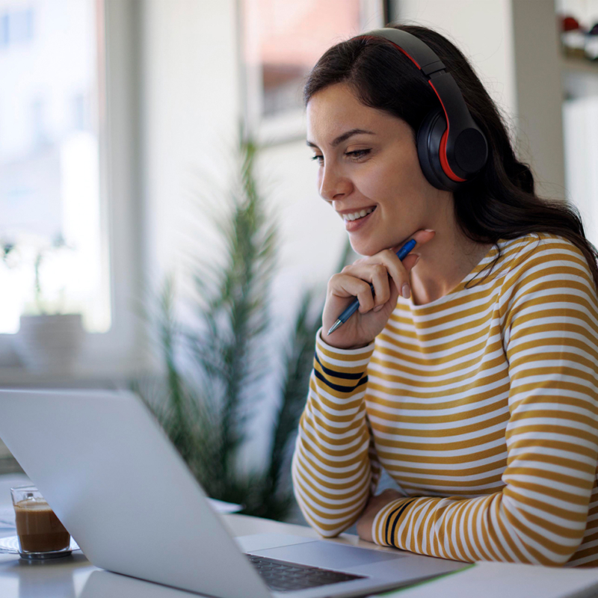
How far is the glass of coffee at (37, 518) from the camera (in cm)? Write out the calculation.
Edges: (33, 486), (33, 558)
Actual size ≈ 8.3 cm
Apparent size = 558 - 486 = 72 px
Focal length ≈ 700 px
Distance = focal length * actual size / apparent size = 700 * 8.3 / 72 = 80.7 cm
